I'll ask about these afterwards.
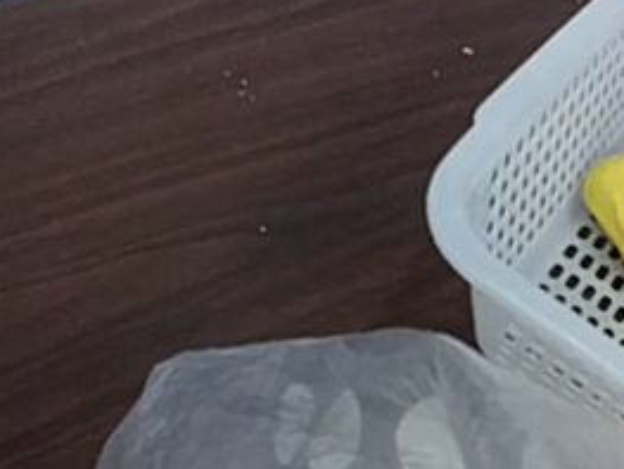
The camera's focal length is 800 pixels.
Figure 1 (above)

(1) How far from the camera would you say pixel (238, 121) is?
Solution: The camera is separated from pixel (238, 121) by 42.3 centimetres.
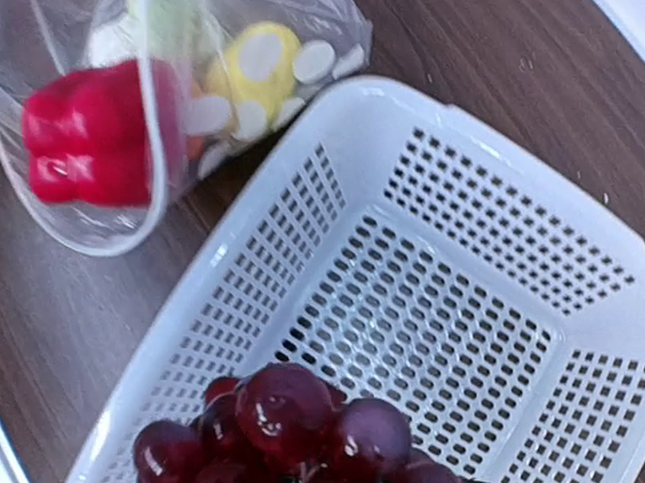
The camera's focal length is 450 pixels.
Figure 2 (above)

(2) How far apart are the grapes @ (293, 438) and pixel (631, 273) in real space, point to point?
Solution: The segment joining the grapes @ (293, 438) and pixel (631, 273) has a length of 23.9 centimetres.
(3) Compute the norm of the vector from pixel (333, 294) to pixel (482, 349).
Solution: The vector from pixel (333, 294) to pixel (482, 349) has a length of 11.4 centimetres.
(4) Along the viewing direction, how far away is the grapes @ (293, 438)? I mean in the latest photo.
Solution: As far as I can tell, the grapes @ (293, 438) are 9.3 centimetres from the camera.
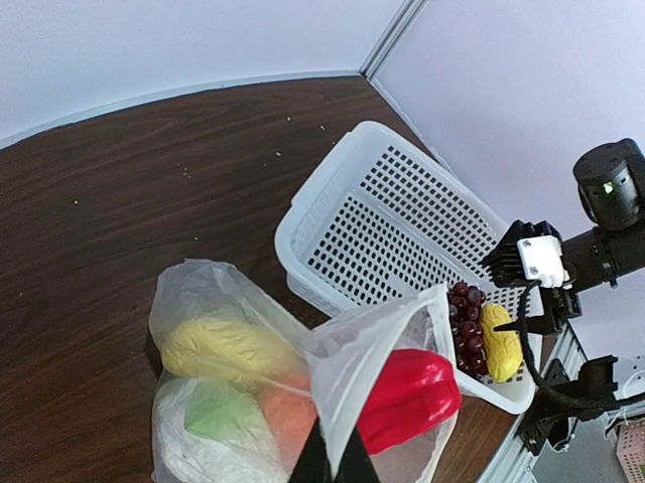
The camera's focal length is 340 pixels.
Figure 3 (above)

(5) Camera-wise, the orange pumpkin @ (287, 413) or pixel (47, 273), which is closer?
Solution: Comparing the orange pumpkin @ (287, 413) with pixel (47, 273), the nearer to the camera is the orange pumpkin @ (287, 413).
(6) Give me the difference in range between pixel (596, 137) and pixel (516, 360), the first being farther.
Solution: Along the optical axis, pixel (596, 137) lies beyond pixel (516, 360) by 8.5 centimetres.
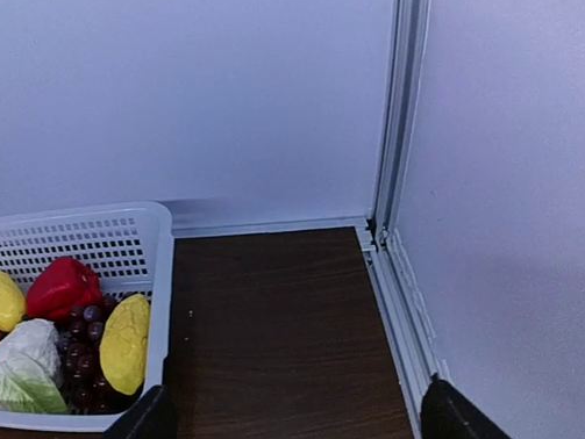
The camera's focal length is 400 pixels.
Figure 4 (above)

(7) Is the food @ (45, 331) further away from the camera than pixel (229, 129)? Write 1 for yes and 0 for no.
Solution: 0
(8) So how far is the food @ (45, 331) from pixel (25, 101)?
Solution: The actual distance between the food @ (45, 331) and pixel (25, 101) is close to 29.7 centimetres.
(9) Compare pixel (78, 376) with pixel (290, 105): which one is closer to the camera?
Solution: For pixel (78, 376) versus pixel (290, 105), closer to the camera is pixel (78, 376).
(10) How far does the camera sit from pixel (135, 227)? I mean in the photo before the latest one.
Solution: Seen from the camera, pixel (135, 227) lies at a depth of 33.2 centimetres.
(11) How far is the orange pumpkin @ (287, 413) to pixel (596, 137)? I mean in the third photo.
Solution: Going straight from the orange pumpkin @ (287, 413) to pixel (596, 137) covers 62.0 centimetres.
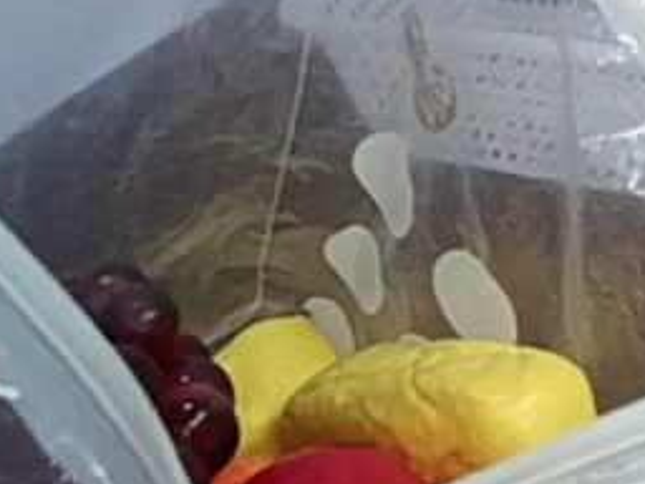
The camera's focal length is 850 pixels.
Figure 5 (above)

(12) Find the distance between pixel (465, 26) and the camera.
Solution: In camera coordinates, pixel (465, 26) has a depth of 16.8 centimetres.
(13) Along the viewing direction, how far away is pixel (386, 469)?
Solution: Looking through the camera, pixel (386, 469) is about 17.0 centimetres away.
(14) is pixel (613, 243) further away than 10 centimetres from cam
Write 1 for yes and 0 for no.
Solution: 1
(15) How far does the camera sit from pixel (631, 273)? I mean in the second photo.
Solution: Pixel (631, 273) is at a depth of 23.1 centimetres.
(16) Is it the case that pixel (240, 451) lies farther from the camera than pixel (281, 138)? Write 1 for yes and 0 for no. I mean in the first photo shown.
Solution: 0
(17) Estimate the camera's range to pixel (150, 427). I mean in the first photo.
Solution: As far as I can tell, pixel (150, 427) is 31.0 centimetres from the camera.
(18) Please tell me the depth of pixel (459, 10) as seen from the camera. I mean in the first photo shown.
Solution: From the lens, pixel (459, 10) is about 49.4 centimetres away.
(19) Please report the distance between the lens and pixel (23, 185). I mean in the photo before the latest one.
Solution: Pixel (23, 185) is at a depth of 48.8 centimetres.
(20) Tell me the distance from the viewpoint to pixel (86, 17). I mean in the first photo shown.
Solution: Pixel (86, 17) sits 46.7 centimetres from the camera.
